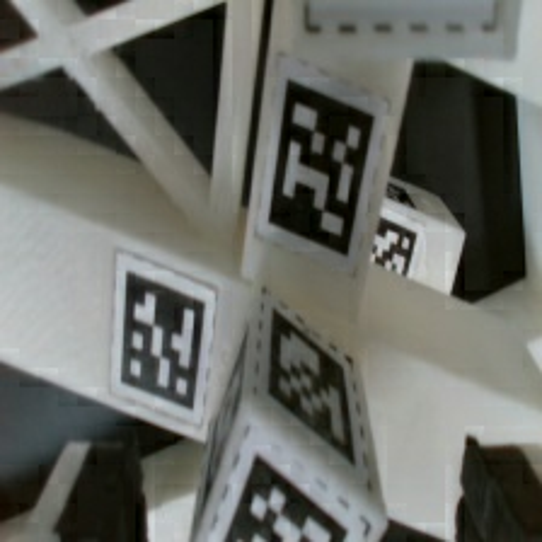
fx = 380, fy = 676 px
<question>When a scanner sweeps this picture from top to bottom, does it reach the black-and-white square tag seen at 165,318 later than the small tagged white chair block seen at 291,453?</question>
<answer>no</answer>
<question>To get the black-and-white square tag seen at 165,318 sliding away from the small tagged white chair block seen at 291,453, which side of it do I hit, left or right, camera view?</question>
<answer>right</answer>
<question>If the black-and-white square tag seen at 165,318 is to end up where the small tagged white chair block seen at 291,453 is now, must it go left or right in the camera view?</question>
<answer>right</answer>
